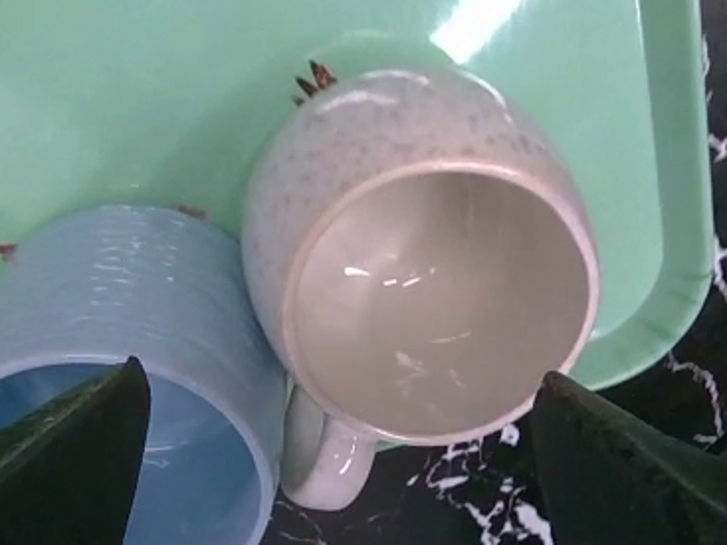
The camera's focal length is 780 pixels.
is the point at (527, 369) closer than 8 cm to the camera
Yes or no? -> no
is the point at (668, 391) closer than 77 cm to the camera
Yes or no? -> yes
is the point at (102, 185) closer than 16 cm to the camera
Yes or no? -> no
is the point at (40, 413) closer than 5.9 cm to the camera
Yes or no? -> no
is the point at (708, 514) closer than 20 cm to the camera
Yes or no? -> yes
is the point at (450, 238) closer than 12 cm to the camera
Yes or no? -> no
